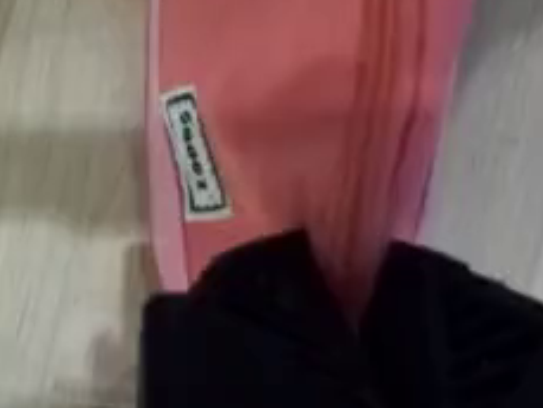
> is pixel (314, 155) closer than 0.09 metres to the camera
No.
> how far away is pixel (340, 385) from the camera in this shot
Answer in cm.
Depth: 14.9 centimetres.
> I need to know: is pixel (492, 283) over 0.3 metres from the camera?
No.
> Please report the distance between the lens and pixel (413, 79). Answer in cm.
That's 19.3 centimetres.
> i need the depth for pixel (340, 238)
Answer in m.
It's 0.190 metres away.
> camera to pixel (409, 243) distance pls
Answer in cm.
About 19.4 centimetres.
